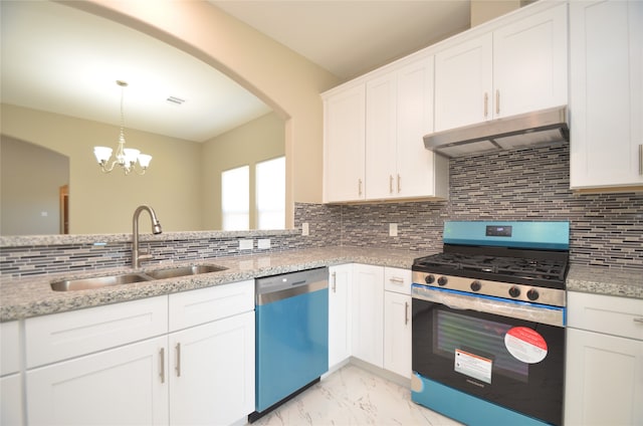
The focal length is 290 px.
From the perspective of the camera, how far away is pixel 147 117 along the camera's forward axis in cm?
476

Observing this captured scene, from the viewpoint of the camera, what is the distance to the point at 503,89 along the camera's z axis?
1.80 meters

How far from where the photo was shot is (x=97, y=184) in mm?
4883

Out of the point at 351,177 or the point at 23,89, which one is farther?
the point at 23,89

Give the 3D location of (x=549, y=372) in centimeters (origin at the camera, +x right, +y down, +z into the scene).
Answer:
(110, 77, 138)

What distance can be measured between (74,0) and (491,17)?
8.22 ft

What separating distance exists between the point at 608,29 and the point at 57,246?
3062 mm

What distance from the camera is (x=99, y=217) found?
489cm

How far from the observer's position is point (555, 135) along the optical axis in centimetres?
169

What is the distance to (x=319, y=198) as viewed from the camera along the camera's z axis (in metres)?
2.85

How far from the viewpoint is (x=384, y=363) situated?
2062 millimetres

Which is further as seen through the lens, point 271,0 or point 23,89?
point 23,89

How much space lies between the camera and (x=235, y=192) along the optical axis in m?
5.25

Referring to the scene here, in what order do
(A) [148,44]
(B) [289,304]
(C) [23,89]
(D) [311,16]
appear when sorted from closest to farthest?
(B) [289,304], (D) [311,16], (A) [148,44], (C) [23,89]

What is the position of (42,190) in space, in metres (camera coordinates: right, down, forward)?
(-4.65, -0.38, 4.76)

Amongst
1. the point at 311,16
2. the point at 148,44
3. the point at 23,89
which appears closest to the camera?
the point at 311,16

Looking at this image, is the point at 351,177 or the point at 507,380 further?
the point at 351,177

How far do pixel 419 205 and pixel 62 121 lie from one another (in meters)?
5.56

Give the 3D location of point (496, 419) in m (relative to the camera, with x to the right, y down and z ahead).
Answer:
(0.94, 1.10, 1.52)

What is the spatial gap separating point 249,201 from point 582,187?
13.6 ft

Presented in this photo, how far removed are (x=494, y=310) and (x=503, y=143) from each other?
111 cm

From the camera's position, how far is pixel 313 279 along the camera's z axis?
1.92 metres

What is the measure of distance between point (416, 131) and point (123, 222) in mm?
5323
